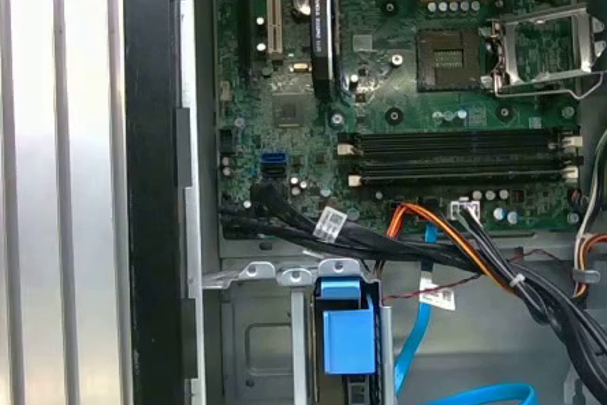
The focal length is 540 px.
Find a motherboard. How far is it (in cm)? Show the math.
Pixel: (395, 51)
Edges: (216, 62), (591, 62)
Apparent span = 591 - 216 = 375 px
Actual span: about 24.4 cm
Depth = focal length * actual span / apparent span = 540 * 24.4 / 375 = 35.1 cm
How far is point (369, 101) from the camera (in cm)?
36.8
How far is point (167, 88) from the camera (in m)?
0.211
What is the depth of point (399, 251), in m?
0.303
